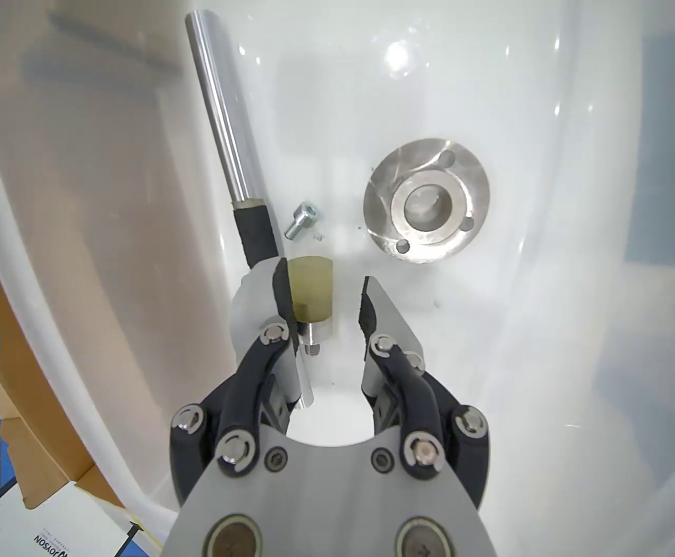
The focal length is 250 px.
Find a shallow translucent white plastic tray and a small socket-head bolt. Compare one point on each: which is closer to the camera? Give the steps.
Shallow translucent white plastic tray: pixel (553, 265), depth: about 11.6 cm
Small socket-head bolt: pixel (304, 219), depth: about 14.0 cm
Depths: 11.6 < 14.0
Closer to the camera: shallow translucent white plastic tray
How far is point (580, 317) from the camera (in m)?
0.121
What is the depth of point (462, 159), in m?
0.112
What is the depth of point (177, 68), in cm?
13.0
